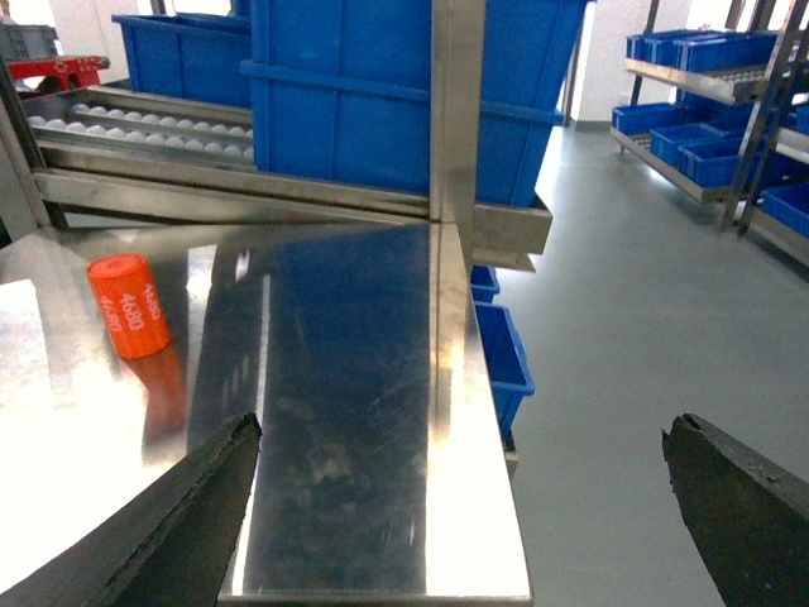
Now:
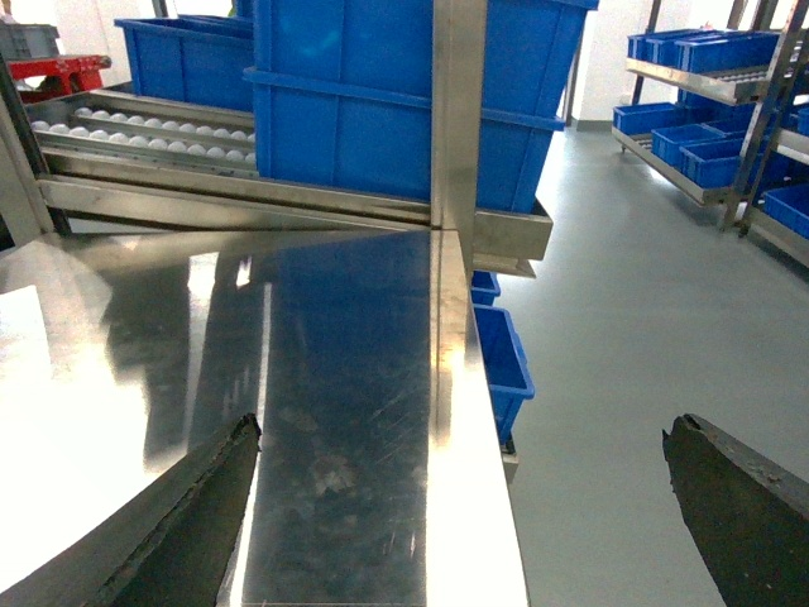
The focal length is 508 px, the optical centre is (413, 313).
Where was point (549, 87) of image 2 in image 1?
[548, 80]
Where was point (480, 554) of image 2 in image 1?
[481, 541]
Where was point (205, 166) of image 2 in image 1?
[203, 160]
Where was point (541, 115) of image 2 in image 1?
[540, 108]
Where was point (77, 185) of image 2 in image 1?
[74, 178]
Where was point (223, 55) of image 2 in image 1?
[221, 51]
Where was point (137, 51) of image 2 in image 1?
[134, 47]
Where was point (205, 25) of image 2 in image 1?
[204, 22]
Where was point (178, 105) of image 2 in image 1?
[176, 101]
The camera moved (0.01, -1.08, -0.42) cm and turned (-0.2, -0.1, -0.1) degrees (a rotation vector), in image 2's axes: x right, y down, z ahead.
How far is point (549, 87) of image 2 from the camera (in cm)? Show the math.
Match in image 1: (548, 80)
Lens distortion: small
With the camera's turn undone = (548, 80) rotated by (0.2, 0.1, 0.1) degrees = (550, 78)
Disparity in y = 78 - 87 = -9 px, too small to triangulate
Depth by eye ~ 71.9 cm
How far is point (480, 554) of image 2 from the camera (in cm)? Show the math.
Match in image 1: (481, 541)
Lens distortion: small
With the camera's turn undone = (481, 541) rotated by (0.2, 0.1, 0.1) degrees = (481, 539)
Disparity in y = 539 - 554 = -15 px
Pixels from centre = 539 - 313 = 226 px
Depth = (focal length * move down - pixels from centre * move ahead) / disparity = (508 * (-1.08) - 226 * (-0.42)) / (-15) = (-548.64 - (-94.92)) / (-15) = -453.72 / (-15) = 30.2 cm
